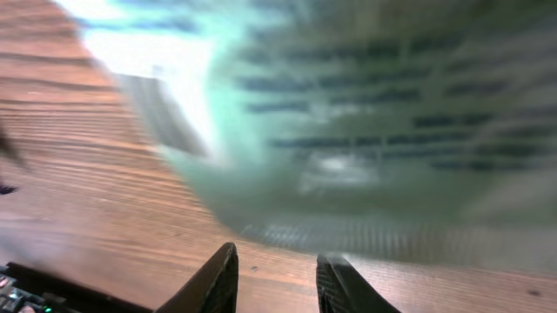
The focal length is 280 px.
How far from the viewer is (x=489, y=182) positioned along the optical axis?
6.4 cm

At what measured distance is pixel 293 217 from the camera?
10.2cm

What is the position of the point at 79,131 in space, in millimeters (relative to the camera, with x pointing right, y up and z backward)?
(-81, 10, -116)

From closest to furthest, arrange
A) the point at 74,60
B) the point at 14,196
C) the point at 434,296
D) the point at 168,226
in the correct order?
the point at 74,60 < the point at 434,296 < the point at 168,226 < the point at 14,196

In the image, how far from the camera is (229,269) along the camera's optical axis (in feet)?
0.28

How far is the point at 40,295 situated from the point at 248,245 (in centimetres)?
44.6

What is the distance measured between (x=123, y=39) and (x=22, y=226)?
0.29 meters

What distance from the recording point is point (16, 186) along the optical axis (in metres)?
0.19

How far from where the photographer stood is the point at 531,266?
81mm

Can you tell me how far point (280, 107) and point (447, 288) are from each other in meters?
0.10

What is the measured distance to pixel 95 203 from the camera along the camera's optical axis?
0.542 feet

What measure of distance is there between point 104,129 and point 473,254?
134 mm

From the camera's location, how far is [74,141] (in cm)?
12.3

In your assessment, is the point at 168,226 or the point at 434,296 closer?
the point at 434,296

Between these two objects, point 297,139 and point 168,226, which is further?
point 168,226

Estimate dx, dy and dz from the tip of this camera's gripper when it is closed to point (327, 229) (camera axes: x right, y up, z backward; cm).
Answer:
(1.8, 0.9, -0.5)

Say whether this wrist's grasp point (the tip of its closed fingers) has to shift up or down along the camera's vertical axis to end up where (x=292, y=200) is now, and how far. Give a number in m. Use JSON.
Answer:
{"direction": "up", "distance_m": 0.020}

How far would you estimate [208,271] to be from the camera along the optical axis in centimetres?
7.2

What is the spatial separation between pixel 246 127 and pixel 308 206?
3.5 centimetres

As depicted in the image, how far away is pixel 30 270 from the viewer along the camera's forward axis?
43.0 cm

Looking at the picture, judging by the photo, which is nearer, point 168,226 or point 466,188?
point 466,188

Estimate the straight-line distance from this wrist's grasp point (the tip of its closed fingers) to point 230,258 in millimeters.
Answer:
17

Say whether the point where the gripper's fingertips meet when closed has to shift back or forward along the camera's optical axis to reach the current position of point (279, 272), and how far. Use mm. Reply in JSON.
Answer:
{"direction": "forward", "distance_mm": 57}

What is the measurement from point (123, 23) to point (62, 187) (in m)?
0.14

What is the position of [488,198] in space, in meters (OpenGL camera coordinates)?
(0.051, -0.010, -0.067)

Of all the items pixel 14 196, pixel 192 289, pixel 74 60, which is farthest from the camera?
pixel 14 196

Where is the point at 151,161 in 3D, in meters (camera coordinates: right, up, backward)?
(-0.050, -0.003, -0.114)
